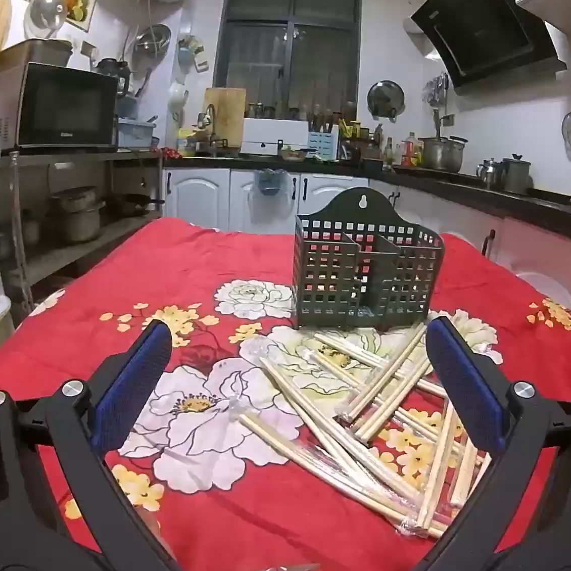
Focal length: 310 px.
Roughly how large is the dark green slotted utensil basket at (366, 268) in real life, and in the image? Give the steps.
Actual size ≈ 17.5 cm
Edge pixels: (366, 326), (371, 189)
Size in the image = √((371 − 366)² + (326 − 189)²) = 137 px
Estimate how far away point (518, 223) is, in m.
0.573
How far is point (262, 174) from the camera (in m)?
1.702
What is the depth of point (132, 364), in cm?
7.9
